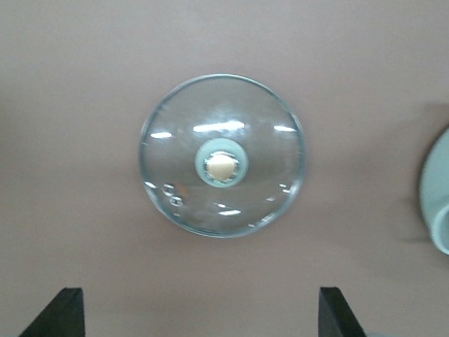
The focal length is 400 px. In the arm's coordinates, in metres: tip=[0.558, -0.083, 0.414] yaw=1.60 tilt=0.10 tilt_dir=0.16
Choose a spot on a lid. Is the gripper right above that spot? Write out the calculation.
Lid: pixel (221, 154)
Spot straight below the gripper: (216, 134)
Error right in the image: about 0.006 m
Error up in the image: about -0.023 m
Image right, in the arm's axes = (cos(yaw), sin(yaw)) = (cos(1.60), sin(1.60)) = (-0.029, 1.000)
Image up, in the arm's axes = (-sin(yaw), cos(yaw)) = (-1.000, -0.029)
Move = error right * image right + error up * image up = 0.006 * (-0.029, 1.000) + (-0.023) * (-1.000, -0.029) = (0.023, 0.007) m
Goal = tip + move = (0.558, -0.083) + (0.023, 0.007) = (0.581, -0.076) m
Length of the move = sqrt(0.023^2 + 0.007^2) = 0.024 m
Lined up (within 0.02 m)? 0.024 >= 0.02, so no
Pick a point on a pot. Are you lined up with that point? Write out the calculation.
Pot: pixel (447, 193)
Spot straight below the gripper: (216, 134)
Error right in the image: about 0.293 m
Error up in the image: about -0.069 m
Image right, in the arm's axes = (cos(yaw), sin(yaw)) = (cos(1.60), sin(1.60)) = (-0.029, 1.000)
Image up, in the arm's axes = (-sin(yaw), cos(yaw)) = (-1.000, -0.029)
Move = error right * image right + error up * image up = 0.293 * (-0.029, 1.000) + (-0.069) * (-1.000, -0.029) = (0.061, 0.295) m
Goal = tip + move = (0.558, -0.083) + (0.061, 0.295) = (0.619, 0.212) m
Length of the move = sqrt(0.061^2 + 0.295^2) = 0.301 m
Lined up (within 0.02 m)? 0.301 >= 0.02, so no
